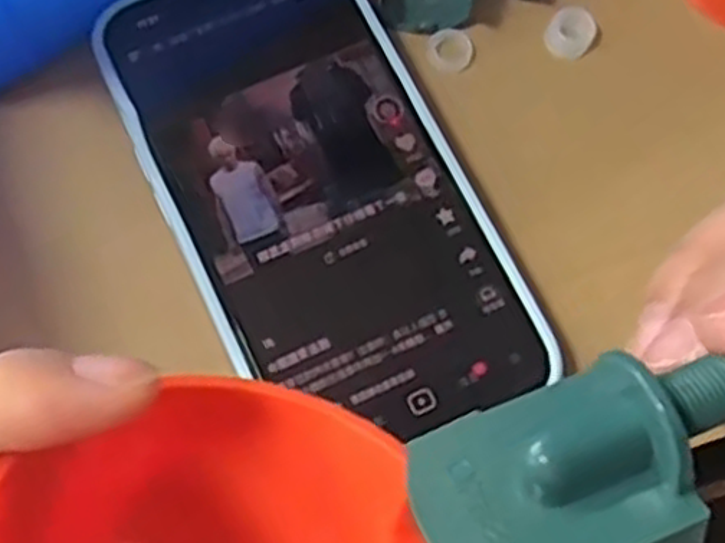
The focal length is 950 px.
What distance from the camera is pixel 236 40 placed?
260 mm

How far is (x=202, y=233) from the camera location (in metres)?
0.241

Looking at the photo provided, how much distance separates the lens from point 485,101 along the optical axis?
27.2 cm

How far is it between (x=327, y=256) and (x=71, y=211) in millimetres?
72

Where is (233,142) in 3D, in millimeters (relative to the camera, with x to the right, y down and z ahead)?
(-34, -34, 250)

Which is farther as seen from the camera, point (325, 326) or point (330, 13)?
point (330, 13)

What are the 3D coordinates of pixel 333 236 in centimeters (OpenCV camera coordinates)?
(-0.8, -0.9, 24.3)

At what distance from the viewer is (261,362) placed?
0.231 metres

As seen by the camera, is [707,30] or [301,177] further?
[707,30]

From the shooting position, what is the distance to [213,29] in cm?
26.1

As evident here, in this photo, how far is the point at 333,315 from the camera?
0.777ft

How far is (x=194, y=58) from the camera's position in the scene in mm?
257

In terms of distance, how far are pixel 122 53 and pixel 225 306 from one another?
7.8cm

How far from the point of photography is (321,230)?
0.244m

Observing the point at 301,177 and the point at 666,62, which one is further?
the point at 666,62

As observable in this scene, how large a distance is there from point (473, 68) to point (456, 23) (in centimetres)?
1.4

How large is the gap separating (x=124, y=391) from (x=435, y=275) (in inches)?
5.42

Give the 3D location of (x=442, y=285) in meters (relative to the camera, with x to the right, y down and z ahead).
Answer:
(0.020, 0.003, 0.242)

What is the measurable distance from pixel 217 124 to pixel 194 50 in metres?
0.024

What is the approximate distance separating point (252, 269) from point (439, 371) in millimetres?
54

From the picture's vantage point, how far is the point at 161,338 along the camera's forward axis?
237 mm
